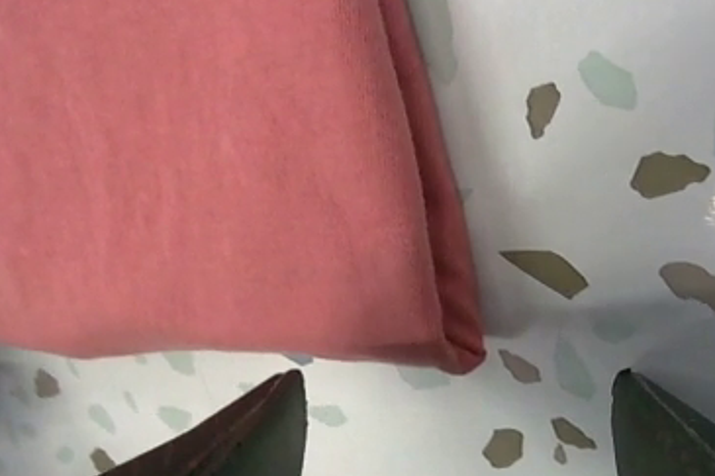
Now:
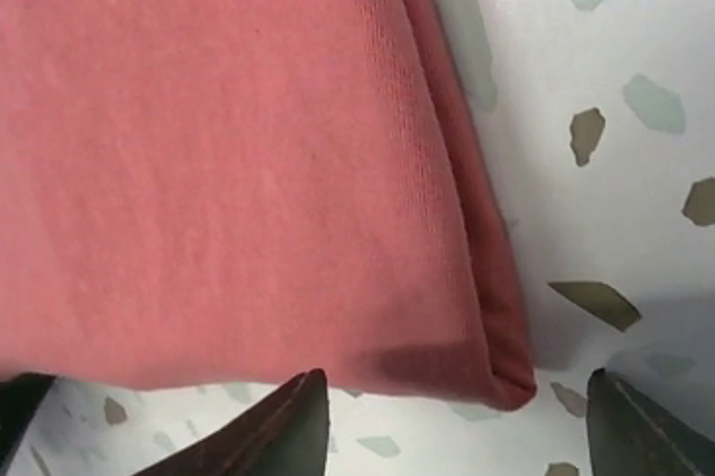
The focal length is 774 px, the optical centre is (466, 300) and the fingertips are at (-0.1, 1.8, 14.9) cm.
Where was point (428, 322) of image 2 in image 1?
[384, 287]
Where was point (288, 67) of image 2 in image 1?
[250, 31]
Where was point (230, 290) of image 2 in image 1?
[181, 254]
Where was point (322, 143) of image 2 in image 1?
[283, 108]
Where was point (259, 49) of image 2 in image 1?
[221, 12]
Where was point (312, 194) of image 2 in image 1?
[271, 158]
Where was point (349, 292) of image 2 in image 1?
[306, 256]
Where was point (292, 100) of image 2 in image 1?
[253, 64]
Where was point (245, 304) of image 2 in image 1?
[197, 268]
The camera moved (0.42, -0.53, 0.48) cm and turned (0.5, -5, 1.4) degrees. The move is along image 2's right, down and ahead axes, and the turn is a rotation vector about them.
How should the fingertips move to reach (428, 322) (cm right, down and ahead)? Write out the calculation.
Match in image 1: (384, 287)
Lens distortion: small
Without the rotation = (384, 287) rotated by (-0.5, 5, -1.4) degrees = (452, 295)
Parallax in y = 295 - 322 = -27 px
Pixels from centre = 295 - 300 = -5 px
Depth = (focal length × move down - pixels from centre × move ahead) / parallax = (774 × (-0.53) - (-5) × 0.48) / (-27) = (-410.22 - (-2.4)) / (-27) = -407.82 / (-27) = 15.1 cm
Right of the camera = (x - centre x) × depth / focal length = (428 - 466) × 15.1 / 774 = -0.7 cm
Down from the camera = (y - centre y) × depth / focal length = (322 - 300) × 15.1 / 774 = 0.4 cm
From the fingertips = (right, down, depth) - fingertips = (-0.7, 0.4, 15.1) - (-0.1, 1.8, 14.9) = (-0.6, -1.4, 0.2) cm
Between the fingers? maybe
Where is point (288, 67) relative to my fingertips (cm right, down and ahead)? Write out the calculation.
Match in image 1: (250, 31)
Lens distortion: small
Without the rotation = (250, 31) rotated by (-0.5, 5, -1.4) degrees = (316, 48)
Parallax in x = 316 - 288 = 28 px
Pixels from centre = 316 - 466 = -150 px
Depth = (focal length × move right - pixels from centre × move ahead) / parallax = (774 × 0.42 - (-150) × 0.48) / 28 = (325.08 - (-72)) / 28 = 397.08 / 28 = 14.2 cm
Right of the camera = (x - centre x) × depth / focal length = (288 - 466) × 14.2 / 774 = -3.3 cm
Down from the camera = (y - centre y) × depth / focal length = (67 - 300) × 14.2 / 774 = -4.3 cm
From the fingertips = (right, down, depth) - fingertips = (-3.3, -4.3, 14.2) - (-0.1, 1.8, 14.9) = (-3.2, -6.1, -0.7) cm
Between the fingers? no
